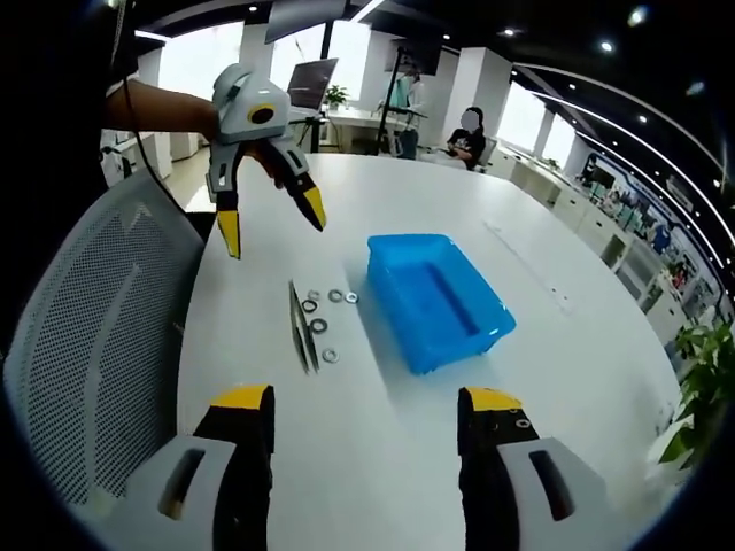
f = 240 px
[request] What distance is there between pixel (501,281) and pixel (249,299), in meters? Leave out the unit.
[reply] 0.375
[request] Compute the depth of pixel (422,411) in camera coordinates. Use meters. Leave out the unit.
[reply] 0.197
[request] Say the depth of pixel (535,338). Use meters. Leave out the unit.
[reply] 0.284
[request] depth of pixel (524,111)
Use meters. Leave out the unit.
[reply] 3.217
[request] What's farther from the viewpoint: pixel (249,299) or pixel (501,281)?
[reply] pixel (501,281)
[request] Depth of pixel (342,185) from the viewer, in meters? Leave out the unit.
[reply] 0.534
